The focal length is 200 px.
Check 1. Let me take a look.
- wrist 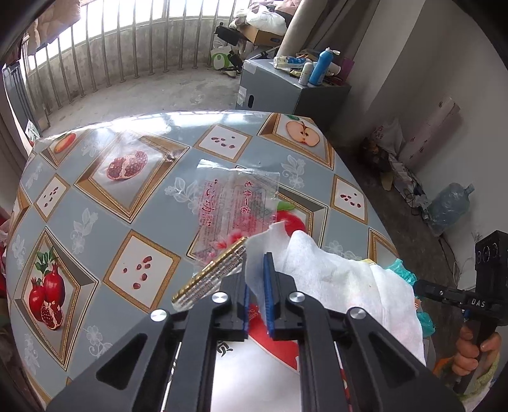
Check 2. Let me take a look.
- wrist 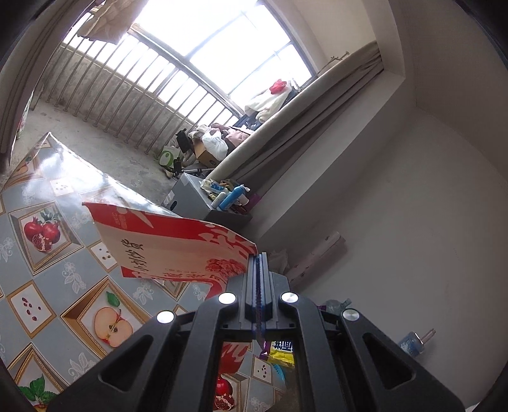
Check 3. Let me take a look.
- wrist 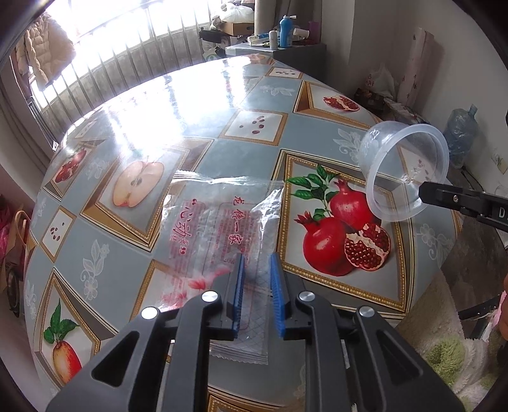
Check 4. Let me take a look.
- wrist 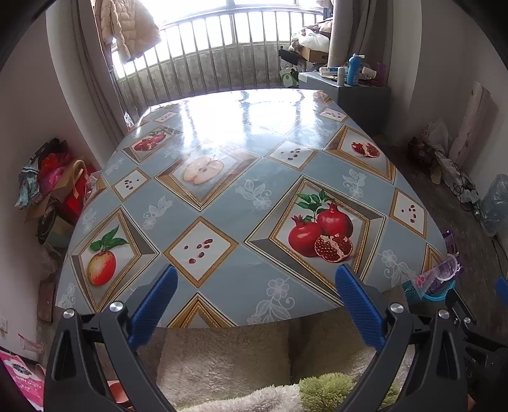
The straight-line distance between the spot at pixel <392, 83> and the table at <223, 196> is 150.8 cm.
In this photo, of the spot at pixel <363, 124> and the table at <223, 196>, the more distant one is the spot at pixel <363, 124>.
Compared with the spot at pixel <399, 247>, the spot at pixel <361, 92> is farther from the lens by 64.6 cm.
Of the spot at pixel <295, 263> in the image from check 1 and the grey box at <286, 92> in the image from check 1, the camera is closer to the spot at pixel <295, 263> in the image from check 1.
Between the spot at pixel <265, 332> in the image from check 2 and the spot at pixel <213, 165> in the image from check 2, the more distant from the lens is the spot at pixel <213, 165> in the image from check 2.
